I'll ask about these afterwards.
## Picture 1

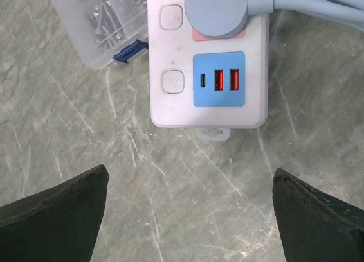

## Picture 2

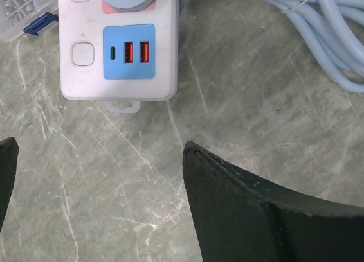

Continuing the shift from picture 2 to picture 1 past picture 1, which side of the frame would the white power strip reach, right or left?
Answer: right
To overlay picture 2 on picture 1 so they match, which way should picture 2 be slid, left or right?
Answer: right
